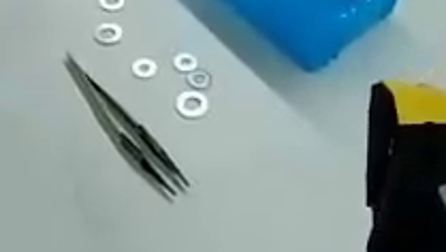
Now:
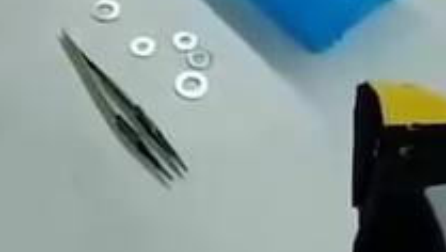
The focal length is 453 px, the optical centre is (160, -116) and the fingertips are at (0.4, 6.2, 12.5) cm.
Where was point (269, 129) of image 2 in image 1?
[268, 145]
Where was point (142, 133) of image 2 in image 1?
[146, 151]
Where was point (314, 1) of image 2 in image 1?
[310, 22]
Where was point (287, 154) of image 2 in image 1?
[285, 169]
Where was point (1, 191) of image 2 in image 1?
[6, 207]
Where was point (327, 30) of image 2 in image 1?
[323, 50]
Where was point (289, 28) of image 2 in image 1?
[285, 49]
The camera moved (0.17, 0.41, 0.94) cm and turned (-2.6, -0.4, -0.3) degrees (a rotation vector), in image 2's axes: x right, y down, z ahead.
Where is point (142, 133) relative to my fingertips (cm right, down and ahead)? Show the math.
Match in image 1: (146, 151)
Lens distortion: too large to triangulate
Depth ≈ 21.8 cm
Right of the camera ≈ -1.0 cm
Down from the camera ≈ 13.5 cm
Offset = (right, down, depth) − fingertips = (-1.0, 13.5, 21.8) − (0.4, 6.2, 12.5) = (-1.4, 7.3, 9.3) cm
Between the fingers? no
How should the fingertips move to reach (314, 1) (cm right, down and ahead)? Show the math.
Match in image 1: (310, 22)
Lens distortion: too large to triangulate
Depth ≈ 25.6 cm
Right of the camera ≈ 9.3 cm
Down from the camera ≈ 7.1 cm
Offset = (right, down, depth) − fingertips = (9.3, 7.1, 25.6) − (0.4, 6.2, 12.5) = (8.9, 0.9, 13.1) cm
Between the fingers? no
